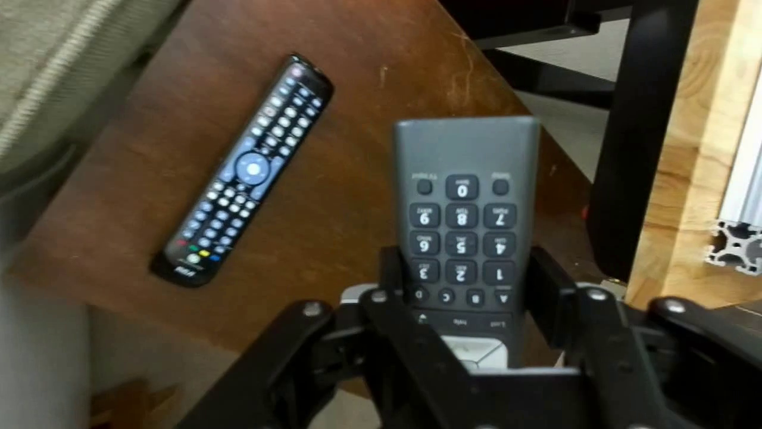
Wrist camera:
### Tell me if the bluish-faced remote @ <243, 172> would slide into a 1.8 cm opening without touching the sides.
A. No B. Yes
A.

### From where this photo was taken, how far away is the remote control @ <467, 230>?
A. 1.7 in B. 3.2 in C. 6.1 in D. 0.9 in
C.

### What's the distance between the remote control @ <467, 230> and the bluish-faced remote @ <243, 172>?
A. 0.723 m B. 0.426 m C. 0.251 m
C.

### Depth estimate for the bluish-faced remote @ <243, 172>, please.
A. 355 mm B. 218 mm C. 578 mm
A.

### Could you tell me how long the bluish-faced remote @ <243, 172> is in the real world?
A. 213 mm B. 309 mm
A.

